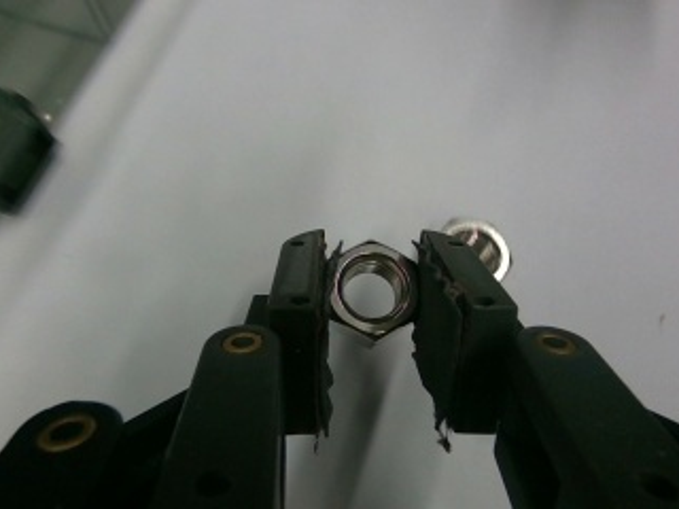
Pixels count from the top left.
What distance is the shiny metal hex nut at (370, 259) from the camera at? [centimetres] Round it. 11 centimetres
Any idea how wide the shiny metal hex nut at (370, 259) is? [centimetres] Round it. 2 centimetres
